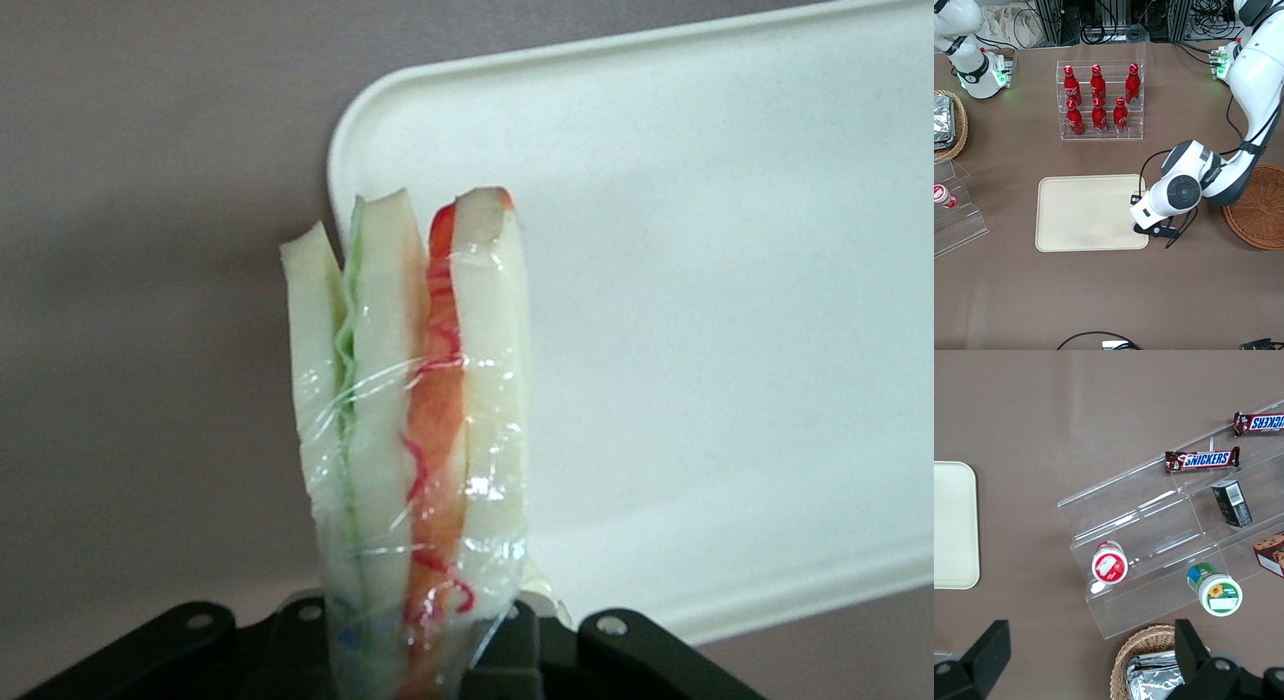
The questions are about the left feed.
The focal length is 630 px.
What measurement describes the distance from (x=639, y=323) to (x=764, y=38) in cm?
11.1

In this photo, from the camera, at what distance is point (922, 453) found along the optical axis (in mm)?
290

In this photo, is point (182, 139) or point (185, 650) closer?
point (185, 650)

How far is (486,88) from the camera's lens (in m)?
0.214

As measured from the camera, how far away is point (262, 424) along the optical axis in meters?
0.241

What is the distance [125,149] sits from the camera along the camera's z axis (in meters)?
0.205

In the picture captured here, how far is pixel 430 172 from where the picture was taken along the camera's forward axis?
21.7 centimetres

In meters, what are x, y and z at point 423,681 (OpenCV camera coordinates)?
(-0.007, 0.054, 0.102)

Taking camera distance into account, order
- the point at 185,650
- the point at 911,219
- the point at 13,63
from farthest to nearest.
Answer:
the point at 911,219 → the point at 13,63 → the point at 185,650

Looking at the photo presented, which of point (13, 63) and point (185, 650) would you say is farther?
point (13, 63)

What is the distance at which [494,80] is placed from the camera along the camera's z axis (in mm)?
214

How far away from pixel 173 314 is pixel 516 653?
0.579ft

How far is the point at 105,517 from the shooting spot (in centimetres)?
24.4

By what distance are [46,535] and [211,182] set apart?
15.3 cm

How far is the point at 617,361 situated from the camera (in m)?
0.251

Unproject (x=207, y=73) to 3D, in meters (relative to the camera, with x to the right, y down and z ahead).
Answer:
(-0.082, -0.088, 0.202)

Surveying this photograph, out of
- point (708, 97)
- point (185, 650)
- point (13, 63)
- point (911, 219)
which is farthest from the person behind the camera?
point (911, 219)

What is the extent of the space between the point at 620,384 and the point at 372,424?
168 millimetres

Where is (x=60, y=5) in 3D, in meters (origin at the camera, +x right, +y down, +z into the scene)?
(-0.121, -0.103, 0.191)

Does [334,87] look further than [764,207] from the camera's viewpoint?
No

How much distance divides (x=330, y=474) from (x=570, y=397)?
160mm

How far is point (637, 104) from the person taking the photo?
0.223 meters
